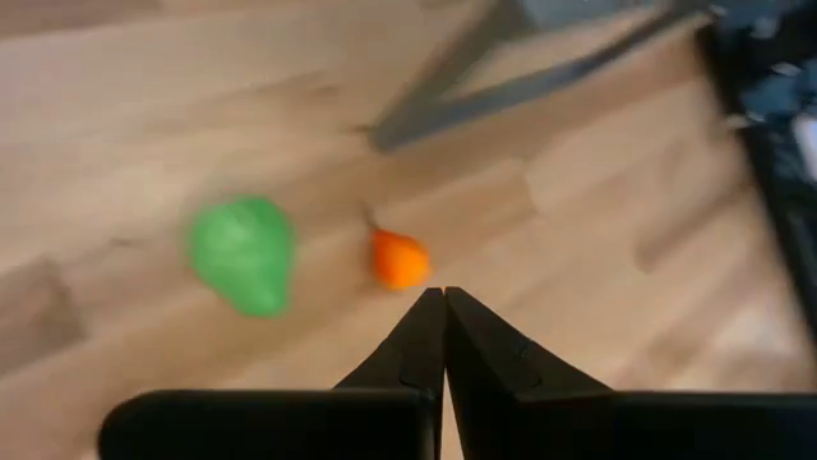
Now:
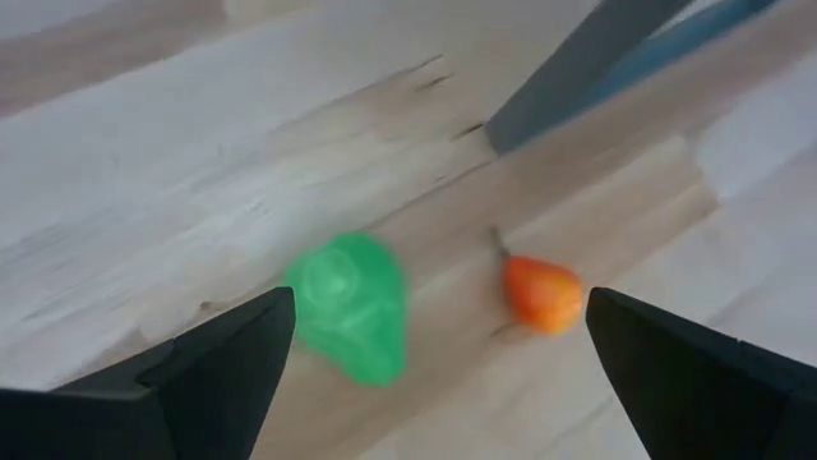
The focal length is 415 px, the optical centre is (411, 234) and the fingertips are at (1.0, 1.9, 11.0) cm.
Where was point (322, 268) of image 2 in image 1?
[226, 220]
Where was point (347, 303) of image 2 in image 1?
[245, 249]
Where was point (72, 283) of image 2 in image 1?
out of view
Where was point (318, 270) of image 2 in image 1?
[222, 221]
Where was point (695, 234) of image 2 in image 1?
[517, 233]
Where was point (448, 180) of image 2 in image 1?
[335, 165]
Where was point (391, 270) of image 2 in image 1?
[283, 227]
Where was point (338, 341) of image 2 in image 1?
[234, 278]
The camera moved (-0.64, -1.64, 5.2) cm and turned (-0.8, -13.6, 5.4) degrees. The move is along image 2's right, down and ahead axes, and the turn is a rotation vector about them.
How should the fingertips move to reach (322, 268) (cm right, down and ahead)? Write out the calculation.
Match in image 1: (226, 220)
Lens distortion: small
Without the rotation = (226, 220) rotated by (0.8, 13.6, -5.4) degrees = (334, 227)
Parallax in y = 227 - 268 = -41 px
Pixels from centre = 227 - 234 = -7 px
Depth = (focal length * move down - pixels from centre * move ahead) / parallax = (415 * (-1.64) - (-7) * 5.2) / (-41) = (-680.6 - (-36.4)) / (-41) = -644.2 / (-41) = 15.7 cm
Right of the camera = (x - centre x) * depth / focal length = (322 - 411) * 15.7 / 415 = -3.4 cm
Down from the camera = (y - centre y) * depth / focal length = (268 - 234) * 15.7 / 415 = 1.3 cm
Offset = (right, down, depth) - fingertips = (-3.4, 1.3, 15.7) - (1.0, 1.9, 11.0) = (-4.4, -0.6, 4.7) cm
Would closing now pinch that exact spot? no
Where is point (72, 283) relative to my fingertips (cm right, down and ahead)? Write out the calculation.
Match in image 1: out of view, so can't triangulate
Depth ~ 14.7 cm
Right of the camera ~ -12.2 cm
Down from the camera ~ 1.8 cm
Offset = (right, down, depth) - fingertips = (-12.2, 1.8, 14.7) - (1.0, 1.9, 11.0) = (-13.2, -0.1, 3.7) cm
Would closing now pinch that exact spot? no
